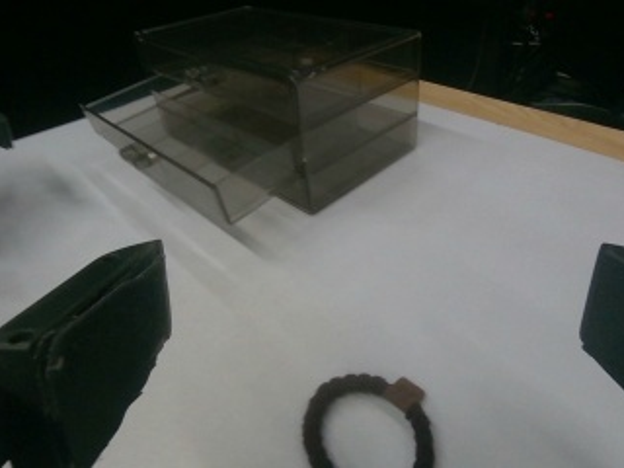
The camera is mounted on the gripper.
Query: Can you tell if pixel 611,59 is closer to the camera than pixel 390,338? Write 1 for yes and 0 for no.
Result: 0
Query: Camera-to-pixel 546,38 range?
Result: 159.6 cm.
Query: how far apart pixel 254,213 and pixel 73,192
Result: 18.4 cm.
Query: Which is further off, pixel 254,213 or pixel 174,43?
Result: Pixel 174,43.
